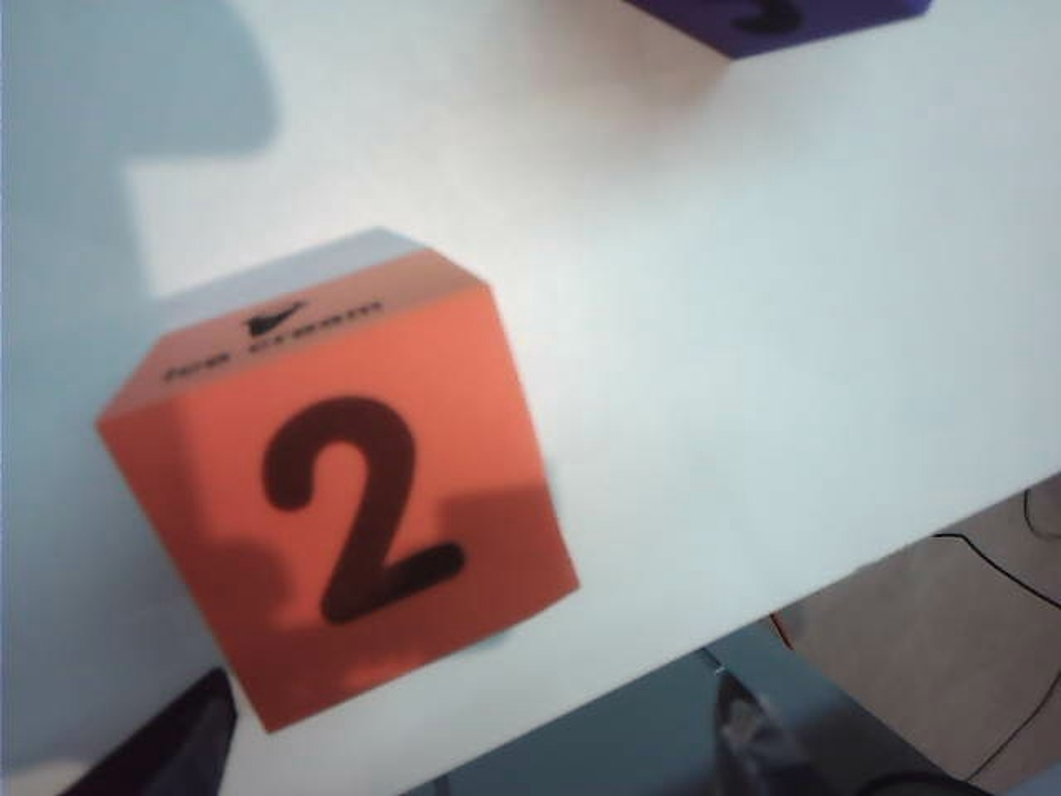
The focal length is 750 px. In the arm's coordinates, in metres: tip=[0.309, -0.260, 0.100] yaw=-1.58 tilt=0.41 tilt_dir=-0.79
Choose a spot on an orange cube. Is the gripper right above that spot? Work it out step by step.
Orange cube: at (322, 446)
Spot straight below the gripper: (448, 635)
Error right in the picture ≈ -0.016 m
Error up in the picture ≈ 0.031 m
Picture right, in the arm's axes = (cos(yaw), sin(yaw)) = (cos(-1.58), sin(-1.58)) = (-0.009, -1.000)
Picture up, in the arm's axes = (-sin(yaw), cos(yaw)) = (1.000, -0.009)
Move = error right · picture right + error up · picture up = -0.016 · (-0.009, -1.000) + 0.031 · (1.000, -0.009) = (0.031, 0.016) m
New position = tip + move = (0.309, -0.260) + (0.031, 0.016) = (0.340, -0.244) m
Distance to move = √(0.031² + 0.016²) = 0.035 m
Lined up (within 0.02 m)? 0.035 ≥ 0.02, so no
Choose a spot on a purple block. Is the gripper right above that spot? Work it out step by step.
Purple block: at (741, 29)
Spot straight below the gripper: (448, 635)
Error right in the picture ≈ 0.055 m
Error up in the picture ≈ 0.094 m
Picture right, in the arm's axes = (cos(yaw), sin(yaw)) = (cos(-1.58), sin(-1.58)) = (-0.009, -1.000)
Picture up, in the arm's axes = (-sin(yaw), cos(yaw)) = (1.000, -0.009)
Move = error right · picture right + error up · picture up = 0.055 · (-0.009, -1.000) + 0.094 · (1.000, -0.009) = (0.094, -0.056) m
New position = tip + move = (0.309, -0.260) + (0.094, -0.056) = (0.403, -0.316) m
Distance to move = √(0.094² + (-0.056)²) = 0.109 m
Lined up (within 0.02 m)? 0.109 ≥ 0.02, so no
